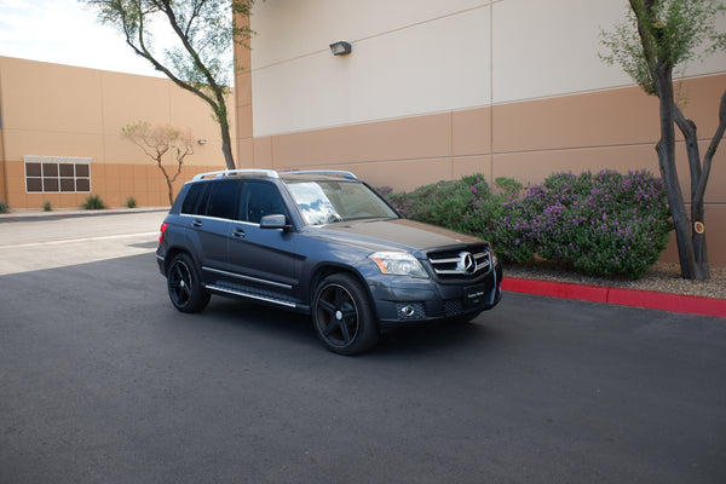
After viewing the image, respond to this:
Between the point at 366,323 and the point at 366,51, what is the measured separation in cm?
1035

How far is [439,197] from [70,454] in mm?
7748

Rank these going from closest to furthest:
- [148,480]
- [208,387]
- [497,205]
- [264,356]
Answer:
[148,480] < [208,387] < [264,356] < [497,205]

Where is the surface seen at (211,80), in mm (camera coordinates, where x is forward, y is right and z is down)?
(16438, -4365, -4644)

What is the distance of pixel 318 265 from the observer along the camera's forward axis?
5652 millimetres

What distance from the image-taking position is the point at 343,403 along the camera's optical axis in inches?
169

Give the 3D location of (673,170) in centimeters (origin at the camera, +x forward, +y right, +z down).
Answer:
(791, 429, -100)

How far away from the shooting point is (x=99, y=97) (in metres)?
36.6

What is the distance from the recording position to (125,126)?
37.7 metres

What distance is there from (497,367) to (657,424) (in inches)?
57.6

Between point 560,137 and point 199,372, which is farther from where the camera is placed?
point 560,137

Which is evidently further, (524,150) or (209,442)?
(524,150)

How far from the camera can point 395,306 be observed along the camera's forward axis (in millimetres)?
5160

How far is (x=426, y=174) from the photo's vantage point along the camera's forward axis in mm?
12930

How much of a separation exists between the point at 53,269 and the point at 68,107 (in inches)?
1098

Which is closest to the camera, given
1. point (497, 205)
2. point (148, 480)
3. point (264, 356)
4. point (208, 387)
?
point (148, 480)

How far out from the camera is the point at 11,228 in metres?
22.3

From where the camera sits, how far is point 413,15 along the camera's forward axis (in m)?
12.9

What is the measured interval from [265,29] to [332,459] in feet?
50.8

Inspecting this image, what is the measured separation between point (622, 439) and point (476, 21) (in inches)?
395

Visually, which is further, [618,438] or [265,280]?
[265,280]

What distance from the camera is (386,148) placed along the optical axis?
13703 millimetres

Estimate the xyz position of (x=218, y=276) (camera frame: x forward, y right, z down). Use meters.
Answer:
(6.92, -1.75, 0.42)
